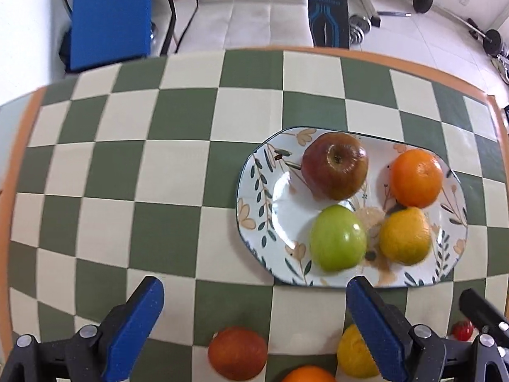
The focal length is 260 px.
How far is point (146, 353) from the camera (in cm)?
23.3
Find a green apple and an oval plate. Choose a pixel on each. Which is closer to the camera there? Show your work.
Green apple: pixel (338, 239), depth ≈ 20.1 cm
Oval plate: pixel (278, 209), depth ≈ 25.3 cm
Depths: 20.1 < 25.3
Closer to the camera: green apple
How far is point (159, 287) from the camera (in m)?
0.112
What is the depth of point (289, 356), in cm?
23.3
